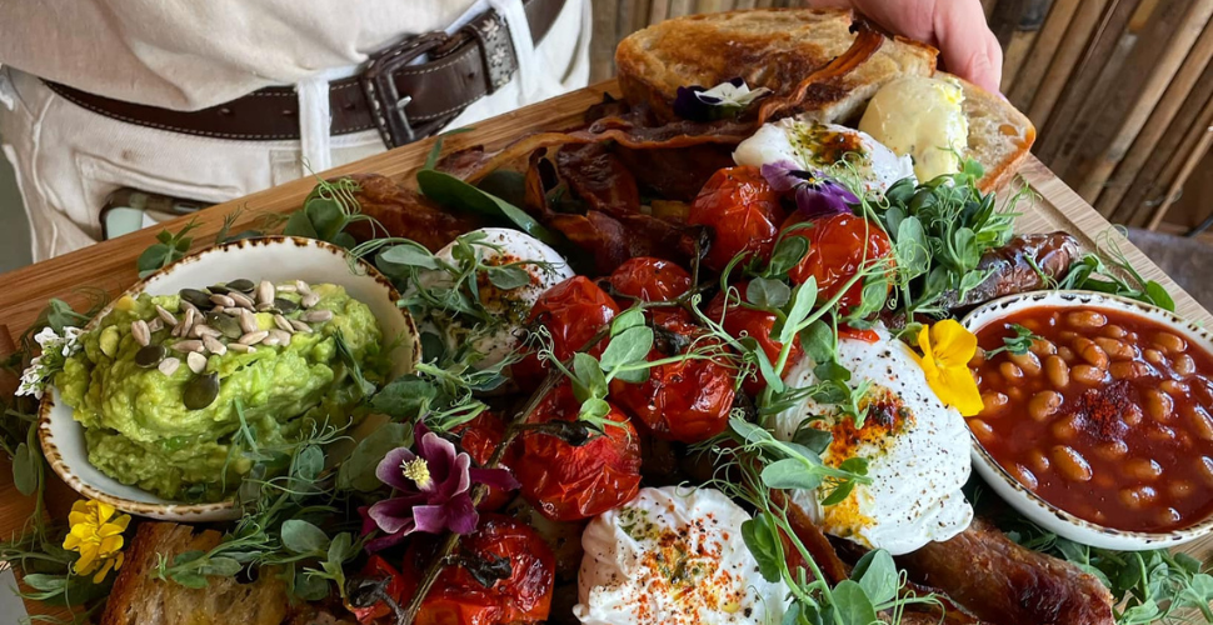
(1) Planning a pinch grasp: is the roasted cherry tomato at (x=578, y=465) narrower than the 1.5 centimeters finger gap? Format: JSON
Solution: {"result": false}
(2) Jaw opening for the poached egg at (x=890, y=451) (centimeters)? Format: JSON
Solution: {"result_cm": 7.0}
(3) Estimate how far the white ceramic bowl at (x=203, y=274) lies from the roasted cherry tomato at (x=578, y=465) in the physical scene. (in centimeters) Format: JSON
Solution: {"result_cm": 15.4}
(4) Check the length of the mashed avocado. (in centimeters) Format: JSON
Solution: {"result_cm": 9.7}
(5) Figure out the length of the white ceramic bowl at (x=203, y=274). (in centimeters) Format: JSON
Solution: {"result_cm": 12.4}
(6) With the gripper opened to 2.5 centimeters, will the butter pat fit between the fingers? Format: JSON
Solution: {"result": false}
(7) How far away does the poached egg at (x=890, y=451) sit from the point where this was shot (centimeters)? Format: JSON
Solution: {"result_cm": 32.6}
